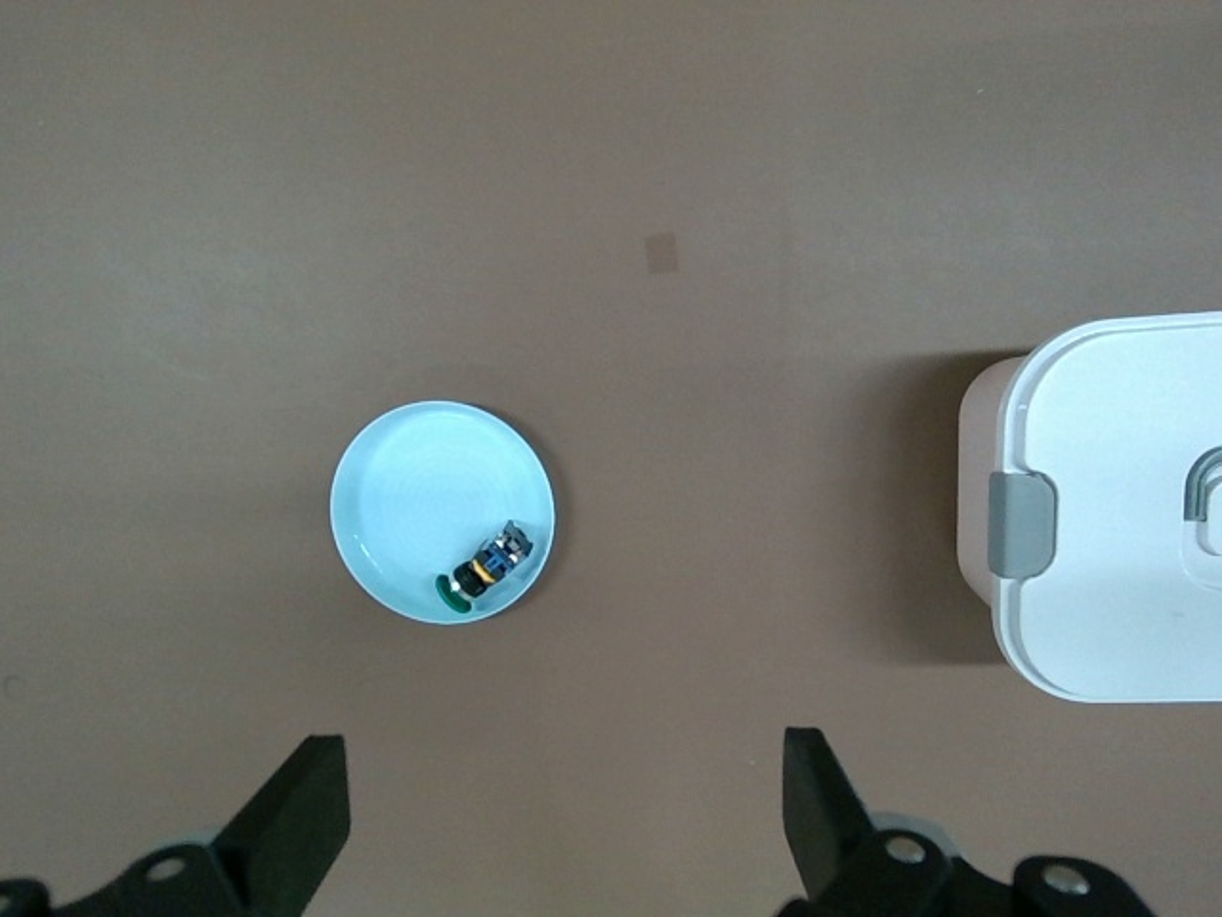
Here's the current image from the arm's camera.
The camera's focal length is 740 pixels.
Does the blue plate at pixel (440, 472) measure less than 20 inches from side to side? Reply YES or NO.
YES
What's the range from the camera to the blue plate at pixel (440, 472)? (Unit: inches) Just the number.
24.1
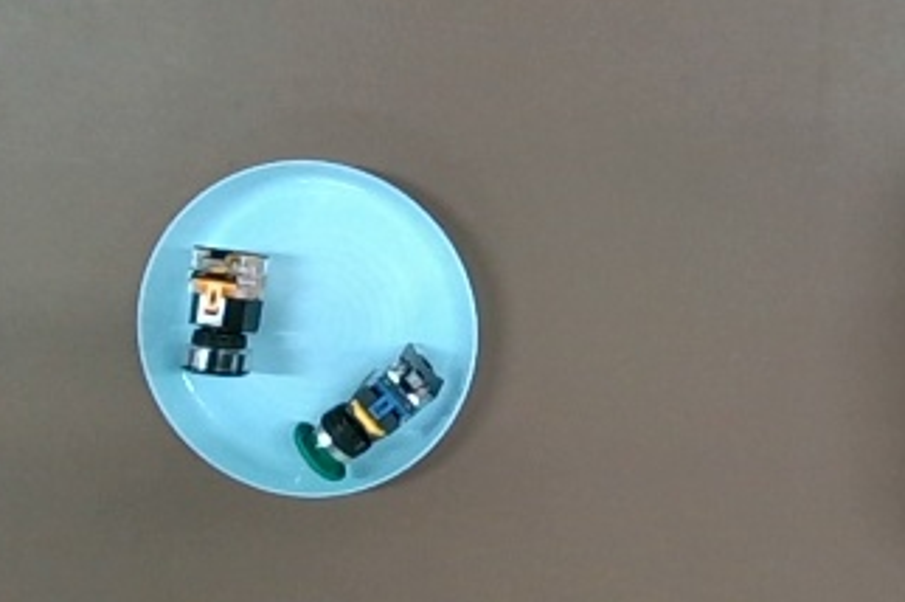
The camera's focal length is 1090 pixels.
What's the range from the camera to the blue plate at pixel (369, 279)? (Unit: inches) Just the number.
23.7
